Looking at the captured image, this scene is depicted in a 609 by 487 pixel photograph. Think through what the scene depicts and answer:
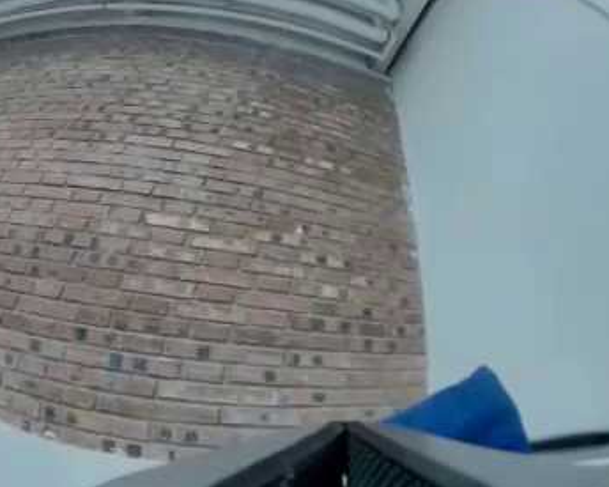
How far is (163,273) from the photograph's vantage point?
0.754 m

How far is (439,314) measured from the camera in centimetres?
85.0

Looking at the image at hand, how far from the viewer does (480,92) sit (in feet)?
2.800

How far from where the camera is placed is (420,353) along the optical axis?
2.773 feet

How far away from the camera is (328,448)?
3.14 inches

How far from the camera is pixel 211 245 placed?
83.5cm

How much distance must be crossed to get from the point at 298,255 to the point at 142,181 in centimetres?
60.4

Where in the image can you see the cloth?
(466, 411)

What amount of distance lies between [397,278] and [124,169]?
1.077 meters

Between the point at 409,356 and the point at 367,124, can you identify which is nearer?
the point at 409,356

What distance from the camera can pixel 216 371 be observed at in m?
0.666

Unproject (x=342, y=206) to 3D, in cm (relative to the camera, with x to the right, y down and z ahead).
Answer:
(14.8, -14.8, 105.0)

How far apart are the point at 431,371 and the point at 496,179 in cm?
69.0

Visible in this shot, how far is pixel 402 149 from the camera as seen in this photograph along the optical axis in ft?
4.442

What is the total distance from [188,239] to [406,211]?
34.80 inches

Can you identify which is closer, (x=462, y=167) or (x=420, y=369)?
(x=420, y=369)

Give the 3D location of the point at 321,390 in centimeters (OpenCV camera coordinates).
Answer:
(4.5, 43.3, 70.8)

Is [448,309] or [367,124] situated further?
[367,124]
